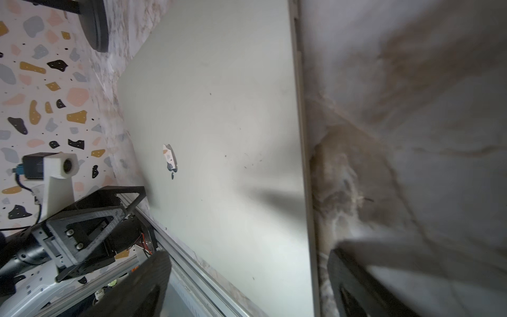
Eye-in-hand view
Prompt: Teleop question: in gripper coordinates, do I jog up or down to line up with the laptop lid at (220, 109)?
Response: Go up.

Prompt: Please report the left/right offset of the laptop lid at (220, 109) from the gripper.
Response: My estimate is 22 mm left.

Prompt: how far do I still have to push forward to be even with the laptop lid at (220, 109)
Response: 61 mm more.

